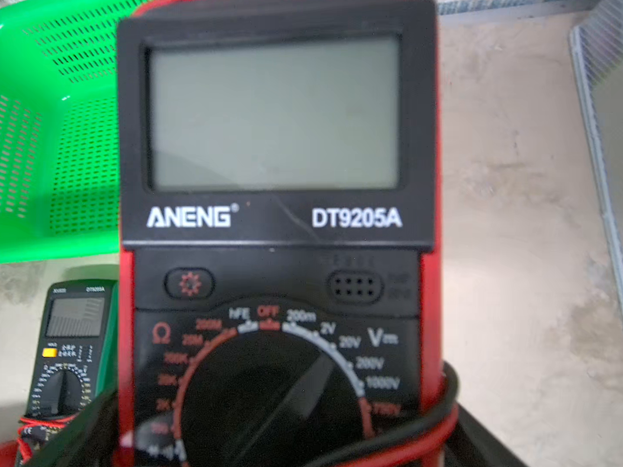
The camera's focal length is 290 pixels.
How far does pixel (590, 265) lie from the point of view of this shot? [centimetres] Approximately 28.5 centimetres.
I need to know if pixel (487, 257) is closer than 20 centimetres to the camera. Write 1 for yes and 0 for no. 0
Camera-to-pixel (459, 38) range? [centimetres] Approximately 34.7 centimetres.
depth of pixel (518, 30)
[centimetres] Approximately 34.4 centimetres.
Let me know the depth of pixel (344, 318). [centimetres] Approximately 6.5 centimetres.
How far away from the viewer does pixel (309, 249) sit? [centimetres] Approximately 6.4 centimetres.
